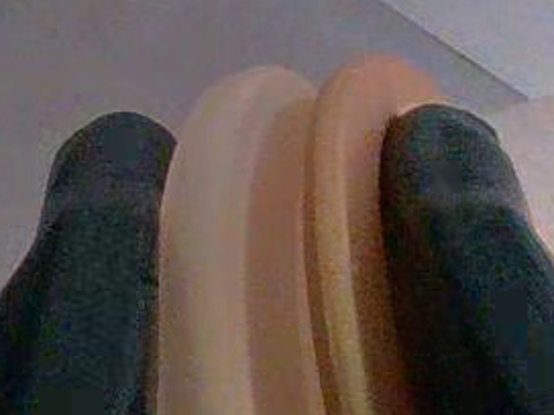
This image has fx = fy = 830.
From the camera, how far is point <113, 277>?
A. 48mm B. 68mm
B
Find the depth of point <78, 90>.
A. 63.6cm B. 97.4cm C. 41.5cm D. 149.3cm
A
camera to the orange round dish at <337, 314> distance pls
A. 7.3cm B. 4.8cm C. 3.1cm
A
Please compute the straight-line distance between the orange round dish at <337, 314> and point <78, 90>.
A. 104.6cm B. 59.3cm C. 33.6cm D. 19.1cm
B
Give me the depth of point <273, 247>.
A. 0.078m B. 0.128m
A
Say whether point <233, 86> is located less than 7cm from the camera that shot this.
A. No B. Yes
A
